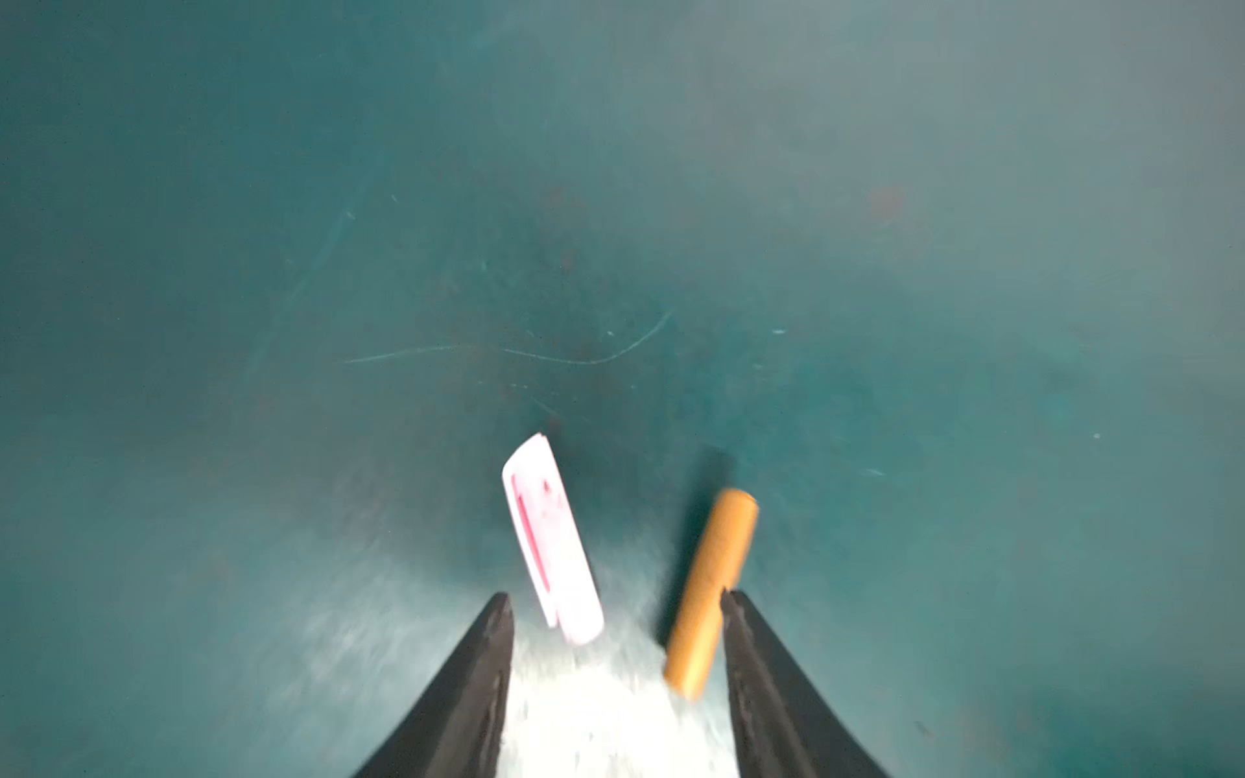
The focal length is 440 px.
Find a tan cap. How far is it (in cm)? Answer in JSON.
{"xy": [714, 585], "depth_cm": 13.5}
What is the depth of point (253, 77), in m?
0.143
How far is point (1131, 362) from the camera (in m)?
0.189
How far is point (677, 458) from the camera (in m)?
0.153
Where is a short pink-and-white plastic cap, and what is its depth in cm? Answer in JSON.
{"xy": [552, 539], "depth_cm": 13.5}
